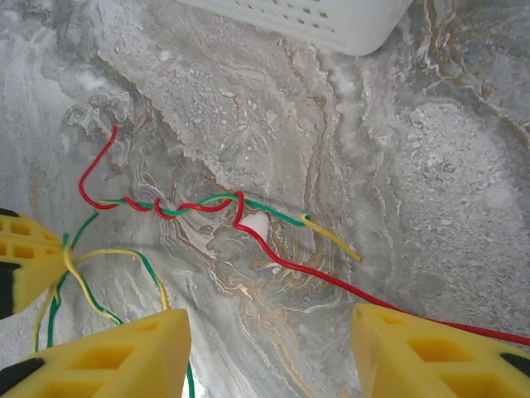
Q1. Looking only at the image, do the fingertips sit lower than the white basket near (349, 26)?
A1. yes

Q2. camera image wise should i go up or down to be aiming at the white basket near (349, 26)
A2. up

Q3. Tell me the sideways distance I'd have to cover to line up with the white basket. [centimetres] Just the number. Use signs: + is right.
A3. 4.3

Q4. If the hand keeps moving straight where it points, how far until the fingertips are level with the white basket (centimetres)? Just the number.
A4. 12.3

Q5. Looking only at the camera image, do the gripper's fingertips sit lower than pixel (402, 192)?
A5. yes

